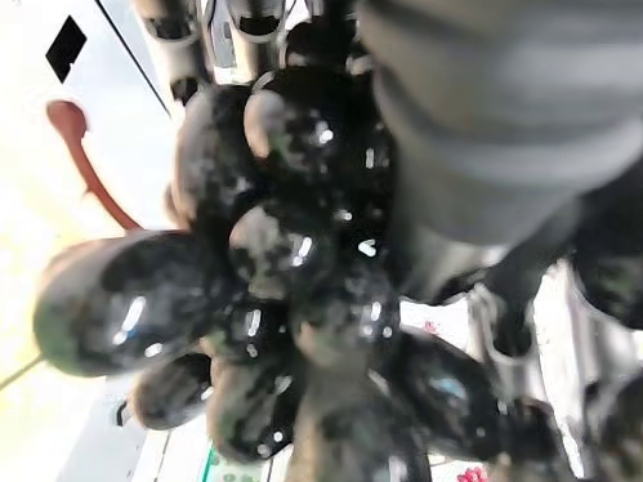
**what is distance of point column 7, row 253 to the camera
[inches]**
That's 12.8 in.

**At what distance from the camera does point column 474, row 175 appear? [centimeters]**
Point column 474, row 175 sits about 4.7 cm away.

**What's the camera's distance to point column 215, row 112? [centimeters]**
Somewhere near 7.3 cm.

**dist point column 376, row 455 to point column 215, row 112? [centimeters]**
It comes to 6.2 cm.

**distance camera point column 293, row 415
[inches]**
Maybe 2.9 in.

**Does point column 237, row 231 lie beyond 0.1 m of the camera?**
No

